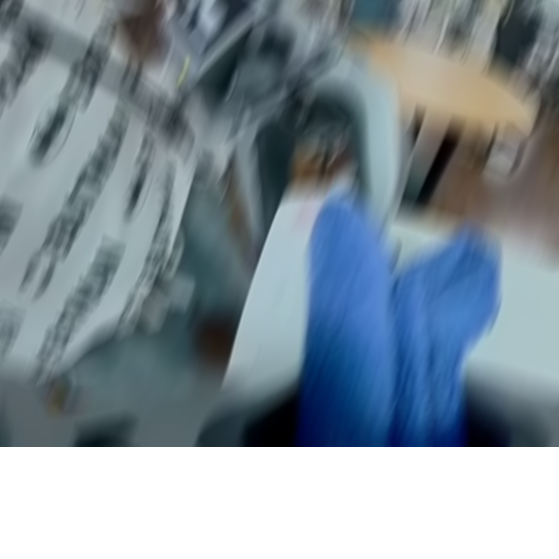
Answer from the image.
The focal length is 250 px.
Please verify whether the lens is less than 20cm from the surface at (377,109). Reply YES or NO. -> YES
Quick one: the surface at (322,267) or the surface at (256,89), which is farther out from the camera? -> the surface at (256,89)
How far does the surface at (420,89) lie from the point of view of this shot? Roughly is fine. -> roughly 68cm
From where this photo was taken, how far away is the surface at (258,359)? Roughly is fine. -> roughly 12cm
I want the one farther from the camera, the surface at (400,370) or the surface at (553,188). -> the surface at (553,188)
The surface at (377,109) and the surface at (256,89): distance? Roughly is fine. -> roughly 8cm
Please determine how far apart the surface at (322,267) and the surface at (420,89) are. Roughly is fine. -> roughly 86cm
